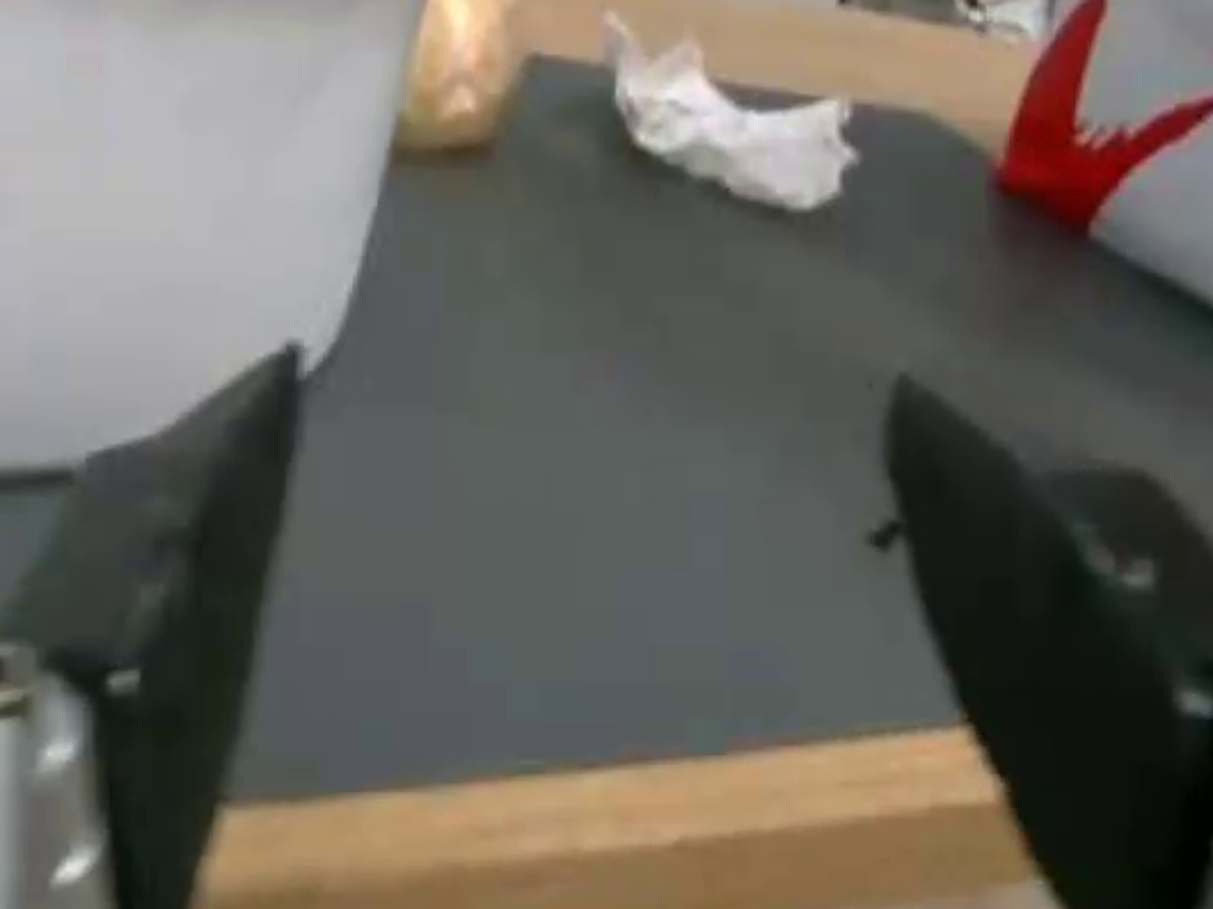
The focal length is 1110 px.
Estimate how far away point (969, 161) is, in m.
0.60
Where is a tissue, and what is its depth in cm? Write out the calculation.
Location: (783, 161)
Edges: (617, 81), (843, 168)
Size in pixels = √((843 − 617)² + (168 − 81)²) = 242 px
True size ≈ 9.8 cm
Depth = focal length × true size / size in pixels = 1110 × 9.8 / 242 = 45.0 cm
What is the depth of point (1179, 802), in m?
0.08
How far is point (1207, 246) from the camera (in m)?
0.47
